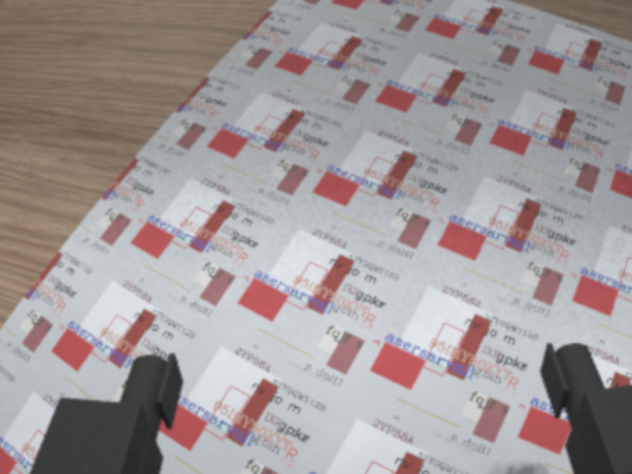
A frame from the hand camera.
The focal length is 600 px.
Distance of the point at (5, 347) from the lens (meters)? 0.204m.
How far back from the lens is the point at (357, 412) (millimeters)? Around 180mm.
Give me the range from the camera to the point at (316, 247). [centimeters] 21.2cm from the camera.
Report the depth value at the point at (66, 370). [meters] Looks like 0.198m.
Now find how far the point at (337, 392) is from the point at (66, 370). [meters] Looks like 0.096m.
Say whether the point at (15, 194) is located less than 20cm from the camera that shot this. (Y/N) N
